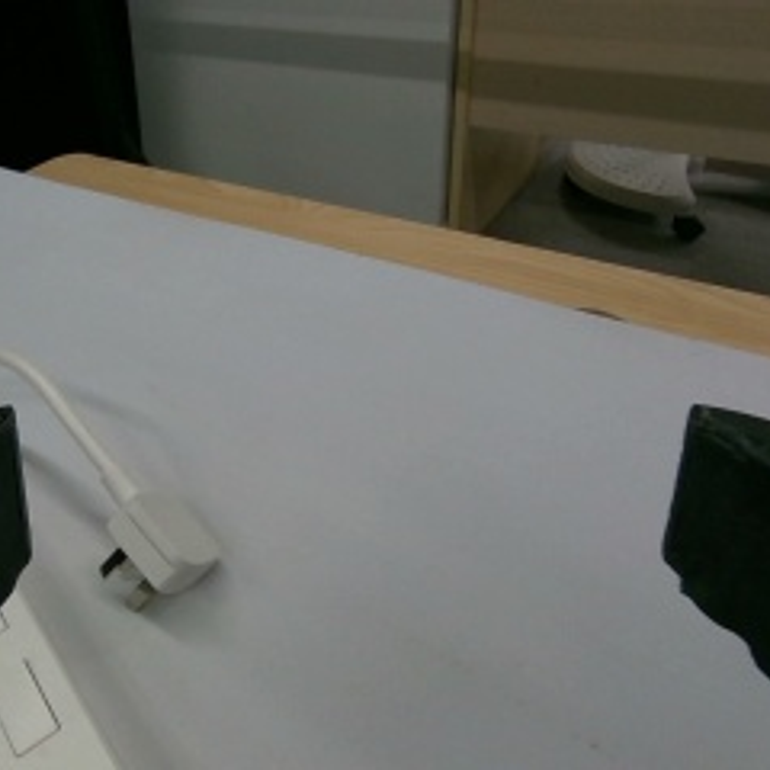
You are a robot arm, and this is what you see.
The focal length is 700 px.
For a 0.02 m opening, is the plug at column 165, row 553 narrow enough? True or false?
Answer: False
